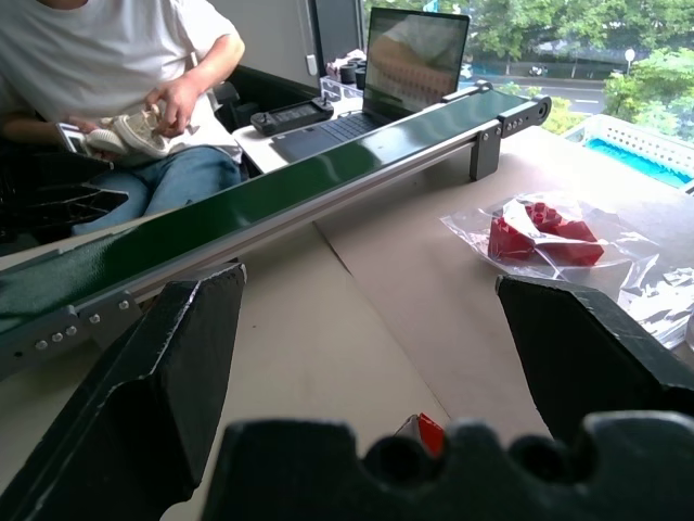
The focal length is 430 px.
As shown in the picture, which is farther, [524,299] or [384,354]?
[384,354]

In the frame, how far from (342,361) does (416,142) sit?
28.5cm

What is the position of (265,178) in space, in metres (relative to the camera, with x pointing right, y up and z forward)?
(-0.084, 0.090, 0.459)

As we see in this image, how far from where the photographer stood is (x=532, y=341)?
87 mm

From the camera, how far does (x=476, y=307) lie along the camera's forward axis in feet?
1.189

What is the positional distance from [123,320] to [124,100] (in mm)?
754

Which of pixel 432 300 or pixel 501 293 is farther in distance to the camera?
pixel 432 300

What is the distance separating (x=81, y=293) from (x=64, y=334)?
35 mm

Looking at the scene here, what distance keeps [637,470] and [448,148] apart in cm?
48.2

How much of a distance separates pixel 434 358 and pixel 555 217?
0.180 m

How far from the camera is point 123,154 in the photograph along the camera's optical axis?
90.4 cm

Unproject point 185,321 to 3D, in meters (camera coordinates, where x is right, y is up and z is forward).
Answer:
(-0.025, -0.009, 0.069)

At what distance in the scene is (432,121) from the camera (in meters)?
0.546

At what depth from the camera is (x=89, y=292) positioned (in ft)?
1.123

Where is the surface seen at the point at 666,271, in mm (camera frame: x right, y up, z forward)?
(271, -8, 359)

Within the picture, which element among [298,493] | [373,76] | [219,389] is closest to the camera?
[298,493]

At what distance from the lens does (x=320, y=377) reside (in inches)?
12.70

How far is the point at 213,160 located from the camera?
921 mm

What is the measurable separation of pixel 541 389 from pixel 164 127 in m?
0.930

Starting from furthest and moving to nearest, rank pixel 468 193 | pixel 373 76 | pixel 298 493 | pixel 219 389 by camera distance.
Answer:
pixel 373 76 > pixel 468 193 > pixel 219 389 > pixel 298 493

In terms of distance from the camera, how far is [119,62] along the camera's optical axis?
88.4 cm

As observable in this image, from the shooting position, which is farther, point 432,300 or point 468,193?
point 468,193

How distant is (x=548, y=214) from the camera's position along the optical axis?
1.272ft
